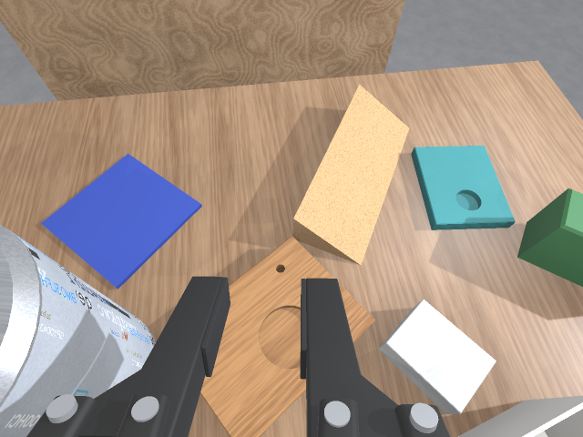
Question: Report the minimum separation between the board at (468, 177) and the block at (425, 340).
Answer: 5.4 centimeters.

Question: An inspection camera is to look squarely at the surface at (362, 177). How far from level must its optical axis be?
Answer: 60 deg.

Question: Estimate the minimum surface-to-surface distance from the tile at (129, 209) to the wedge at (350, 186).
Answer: 6.3 centimeters.

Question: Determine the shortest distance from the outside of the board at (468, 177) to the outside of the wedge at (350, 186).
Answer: 0.7 centimeters.

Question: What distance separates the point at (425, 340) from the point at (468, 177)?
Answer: 11.8 centimeters.

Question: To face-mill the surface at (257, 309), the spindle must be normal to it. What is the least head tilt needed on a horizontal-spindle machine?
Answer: 90 deg.

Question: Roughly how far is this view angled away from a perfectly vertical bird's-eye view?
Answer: 30 deg.

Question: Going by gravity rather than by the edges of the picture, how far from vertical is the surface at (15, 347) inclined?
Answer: 45 deg.

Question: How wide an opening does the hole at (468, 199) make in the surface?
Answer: 1.6 centimeters.

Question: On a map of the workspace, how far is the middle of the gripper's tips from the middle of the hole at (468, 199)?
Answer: 15.2 centimeters.

